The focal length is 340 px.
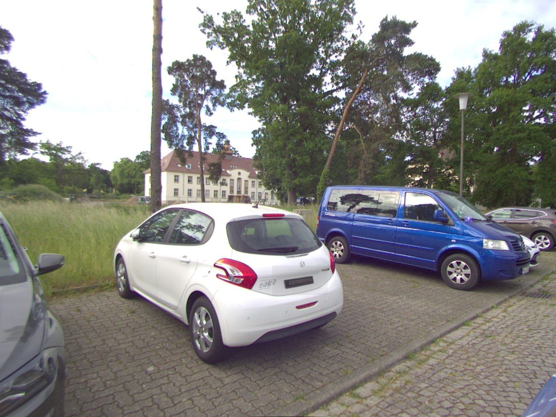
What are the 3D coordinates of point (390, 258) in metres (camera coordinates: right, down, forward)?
(2.52, 1.07, 7.68)

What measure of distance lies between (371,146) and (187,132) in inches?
1080

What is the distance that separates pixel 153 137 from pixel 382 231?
1154cm

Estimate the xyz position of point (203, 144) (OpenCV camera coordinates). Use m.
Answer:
(-10.91, -9.03, 50.69)

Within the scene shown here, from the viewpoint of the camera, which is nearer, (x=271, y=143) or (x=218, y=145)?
(x=271, y=143)

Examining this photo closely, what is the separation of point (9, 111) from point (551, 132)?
6549cm

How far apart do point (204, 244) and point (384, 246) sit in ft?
17.2

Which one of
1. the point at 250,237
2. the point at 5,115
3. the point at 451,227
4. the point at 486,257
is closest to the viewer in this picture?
the point at 250,237

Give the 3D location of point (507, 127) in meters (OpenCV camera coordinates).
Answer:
(30.56, -10.41, 45.06)

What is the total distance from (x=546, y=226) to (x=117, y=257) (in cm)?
1451

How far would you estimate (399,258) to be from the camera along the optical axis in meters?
7.48

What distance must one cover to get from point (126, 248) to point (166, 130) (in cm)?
4708

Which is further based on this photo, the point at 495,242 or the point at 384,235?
the point at 384,235

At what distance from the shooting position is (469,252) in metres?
6.78

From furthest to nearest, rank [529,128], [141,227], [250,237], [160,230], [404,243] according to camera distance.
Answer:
[529,128] > [404,243] > [141,227] > [160,230] > [250,237]

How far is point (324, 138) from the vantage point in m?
37.9

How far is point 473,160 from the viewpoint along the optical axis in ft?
145

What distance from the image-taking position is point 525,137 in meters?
43.2

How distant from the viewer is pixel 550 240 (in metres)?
12.6

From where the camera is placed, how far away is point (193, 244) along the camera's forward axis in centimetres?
371

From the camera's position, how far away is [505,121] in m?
52.6

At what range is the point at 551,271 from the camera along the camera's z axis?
26.1 feet

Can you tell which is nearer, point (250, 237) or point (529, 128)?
point (250, 237)
